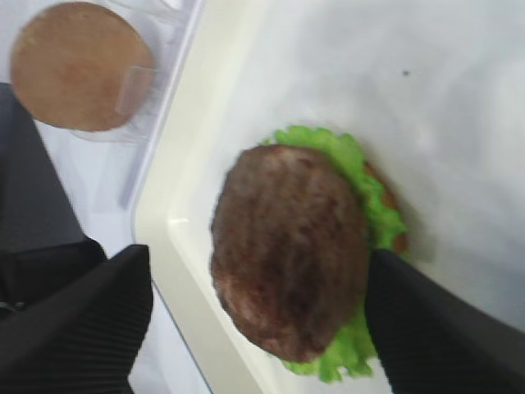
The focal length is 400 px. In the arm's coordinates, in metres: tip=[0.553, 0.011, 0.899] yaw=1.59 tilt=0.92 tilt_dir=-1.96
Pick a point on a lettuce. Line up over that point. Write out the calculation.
Lettuce: at (347, 355)
Spot straight below the gripper: (353, 247)
Gap right in the image ≈ -0.010 m
Gap up in the image ≈ -0.049 m
Image right, in the arm's axes = (cos(yaw), sin(yaw)) = (cos(1.59), sin(1.59)) = (-0.019, 1.000)
Image up, in the arm's axes = (-sin(yaw), cos(yaw)) = (-1.000, -0.019)
Move = gap right × image right + gap up × image up = -0.010 × (-0.019, 1.000) + (-0.049) × (-1.000, -0.019) = (0.049, -0.009) m
New position = tip + move = (0.553, 0.011) + (0.049, -0.009) = (0.602, 0.002) m
Length of the move = √(0.049² + (-0.009)²) = 0.050 m
Lined up before moving (within 0.02 m)? 0.050 ≥ 0.02, so no
